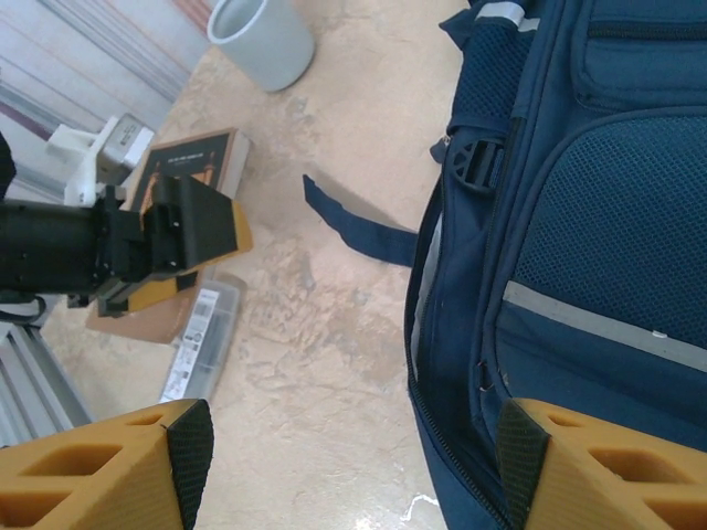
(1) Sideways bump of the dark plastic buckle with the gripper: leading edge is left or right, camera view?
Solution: right
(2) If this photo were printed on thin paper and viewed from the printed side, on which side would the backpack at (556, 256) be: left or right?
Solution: right
